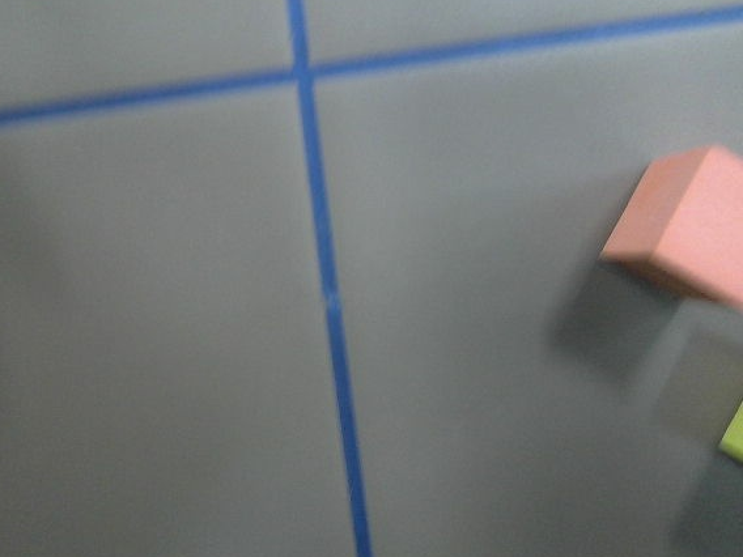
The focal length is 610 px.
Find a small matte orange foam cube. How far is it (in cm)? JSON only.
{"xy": [678, 236], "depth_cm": 30.5}
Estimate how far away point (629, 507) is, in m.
0.369
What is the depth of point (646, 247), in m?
0.314
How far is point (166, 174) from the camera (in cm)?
36.1
